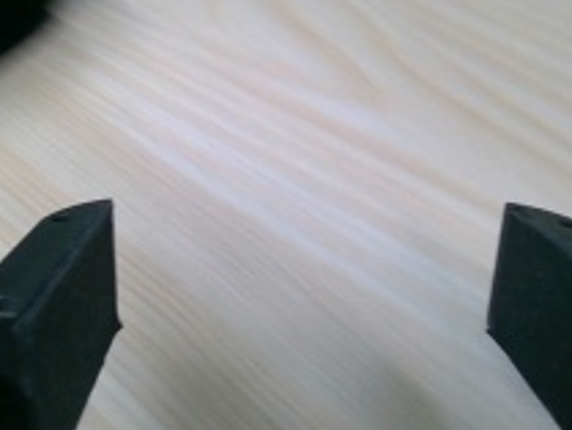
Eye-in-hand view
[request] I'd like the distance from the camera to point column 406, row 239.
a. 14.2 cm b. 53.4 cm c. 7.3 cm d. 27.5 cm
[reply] a. 14.2 cm
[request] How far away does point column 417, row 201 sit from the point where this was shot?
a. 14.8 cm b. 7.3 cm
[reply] a. 14.8 cm
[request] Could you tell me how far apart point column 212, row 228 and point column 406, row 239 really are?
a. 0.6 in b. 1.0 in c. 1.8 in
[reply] c. 1.8 in
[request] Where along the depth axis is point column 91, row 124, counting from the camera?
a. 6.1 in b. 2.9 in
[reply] a. 6.1 in
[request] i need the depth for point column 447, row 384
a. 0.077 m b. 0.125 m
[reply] b. 0.125 m
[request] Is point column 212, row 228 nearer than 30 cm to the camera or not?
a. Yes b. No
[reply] a. Yes
